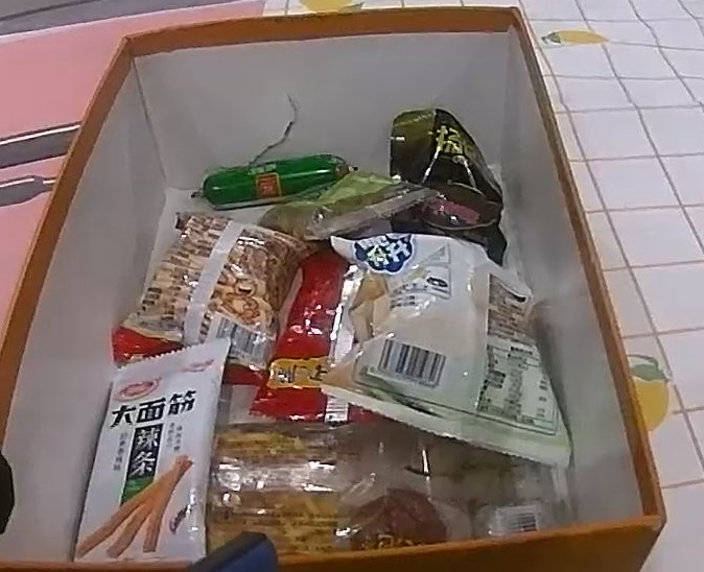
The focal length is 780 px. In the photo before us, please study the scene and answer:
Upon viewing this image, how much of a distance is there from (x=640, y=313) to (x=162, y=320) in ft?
0.764

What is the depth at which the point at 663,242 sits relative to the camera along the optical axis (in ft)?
1.332

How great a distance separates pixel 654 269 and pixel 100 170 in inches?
11.19

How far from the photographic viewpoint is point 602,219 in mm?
422

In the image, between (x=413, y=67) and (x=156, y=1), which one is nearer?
(x=413, y=67)

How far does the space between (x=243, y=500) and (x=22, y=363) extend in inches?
4.02

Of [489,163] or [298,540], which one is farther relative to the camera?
[489,163]

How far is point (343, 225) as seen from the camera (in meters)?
0.390

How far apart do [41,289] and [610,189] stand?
31.2 cm

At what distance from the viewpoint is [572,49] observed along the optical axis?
54.7 centimetres

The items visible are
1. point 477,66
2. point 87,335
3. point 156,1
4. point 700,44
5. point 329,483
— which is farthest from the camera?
point 156,1

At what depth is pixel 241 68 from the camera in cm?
40.6

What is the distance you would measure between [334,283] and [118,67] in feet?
0.517

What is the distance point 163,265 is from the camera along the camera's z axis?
37.2 cm

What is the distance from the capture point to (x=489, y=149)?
0.445 meters

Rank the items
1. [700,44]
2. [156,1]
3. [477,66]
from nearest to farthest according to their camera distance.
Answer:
1. [477,66]
2. [700,44]
3. [156,1]

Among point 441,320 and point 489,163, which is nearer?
point 441,320

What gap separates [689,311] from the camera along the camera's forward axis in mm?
372

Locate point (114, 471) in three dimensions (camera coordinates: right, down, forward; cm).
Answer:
(-10.3, 7.5, 31.8)

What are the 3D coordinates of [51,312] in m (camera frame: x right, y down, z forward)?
(-0.123, 0.008, 0.304)

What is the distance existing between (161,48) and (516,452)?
0.272m

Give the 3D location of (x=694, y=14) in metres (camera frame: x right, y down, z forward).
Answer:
(0.273, -0.235, 0.586)

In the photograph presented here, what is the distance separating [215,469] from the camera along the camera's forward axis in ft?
1.035
